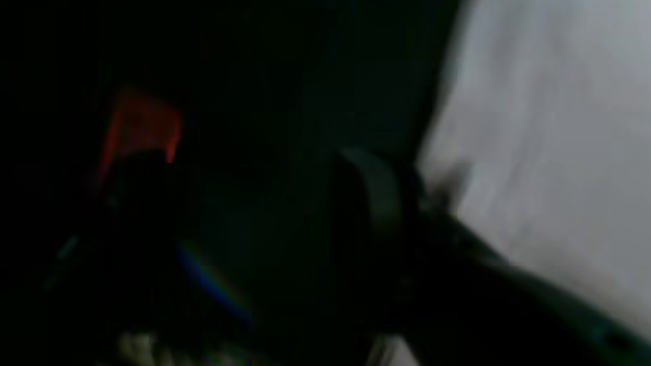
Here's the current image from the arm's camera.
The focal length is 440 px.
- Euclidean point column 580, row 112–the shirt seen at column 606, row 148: 3 centimeters
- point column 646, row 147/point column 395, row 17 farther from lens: Point column 646, row 147
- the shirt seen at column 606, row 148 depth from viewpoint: 29 centimeters
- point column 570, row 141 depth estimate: 28 centimeters
